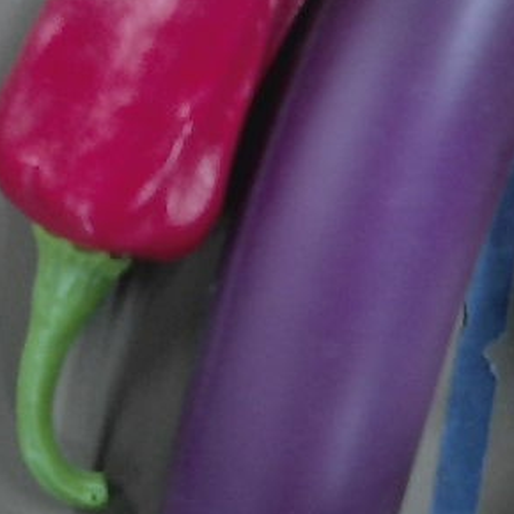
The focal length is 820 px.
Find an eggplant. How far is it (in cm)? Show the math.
Position in the image: (449, 0)
Endpoints: (247, 200), (469, 275)
Span in the image = sqrt((469 - 247)**2 + (275 - 200)**2) = 234 px
True span ~ 3.4 cm
Distance from the camera = focal length * true span / span in the image = 820 * 3.4 / 234 = 11.9 cm
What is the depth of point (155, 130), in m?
0.119
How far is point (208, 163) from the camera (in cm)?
12.0
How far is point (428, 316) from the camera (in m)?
0.118
